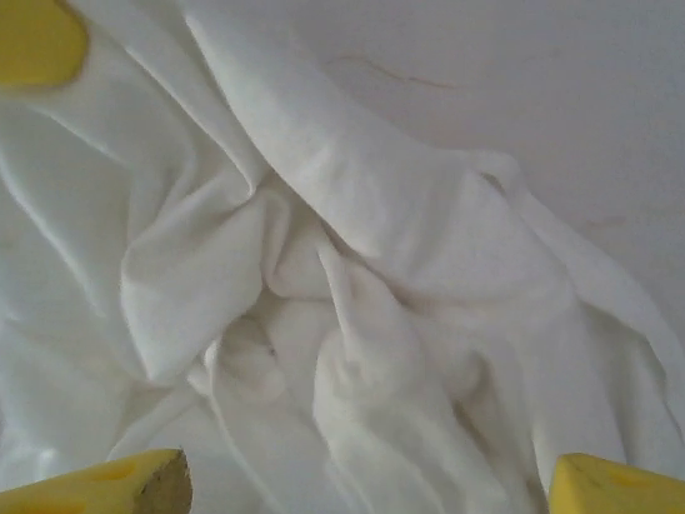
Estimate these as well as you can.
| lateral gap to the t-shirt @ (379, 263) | 3 millimetres to the right |
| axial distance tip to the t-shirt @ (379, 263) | 90 millimetres |
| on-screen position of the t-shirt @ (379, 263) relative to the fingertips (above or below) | above |
